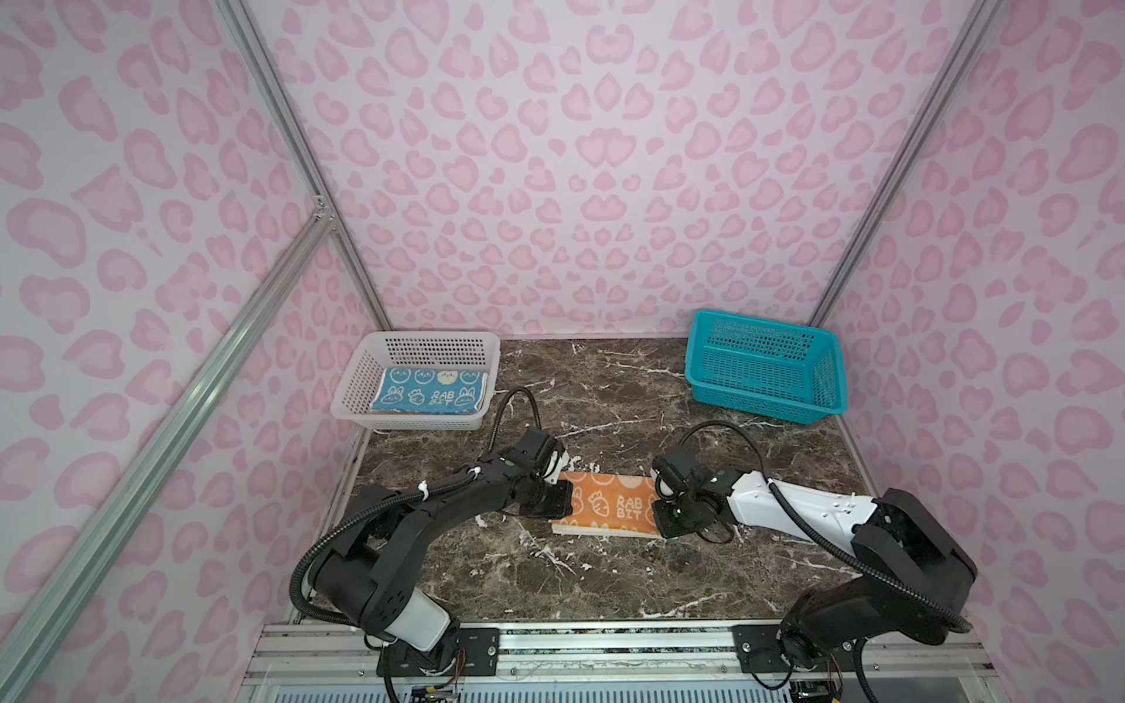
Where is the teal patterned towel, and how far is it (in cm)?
(398, 389), 107.1 cm
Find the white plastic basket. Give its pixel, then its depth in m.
(433, 379), 1.087 m
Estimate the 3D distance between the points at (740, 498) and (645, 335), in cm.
70.9
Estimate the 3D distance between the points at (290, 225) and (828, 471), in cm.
122.9
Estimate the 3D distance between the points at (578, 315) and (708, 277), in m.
0.36
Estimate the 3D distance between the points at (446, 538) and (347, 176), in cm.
77.6
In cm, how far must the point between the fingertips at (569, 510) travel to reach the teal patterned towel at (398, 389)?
51.9
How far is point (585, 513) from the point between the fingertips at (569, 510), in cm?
3.3
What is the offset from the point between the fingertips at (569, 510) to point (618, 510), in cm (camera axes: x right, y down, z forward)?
9.9, 0.3, 1.0
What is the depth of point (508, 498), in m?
0.66
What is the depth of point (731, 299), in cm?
117.4
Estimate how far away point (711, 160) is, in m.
0.91
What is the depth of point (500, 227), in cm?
101.6
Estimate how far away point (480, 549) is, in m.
0.86
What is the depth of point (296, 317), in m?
0.89
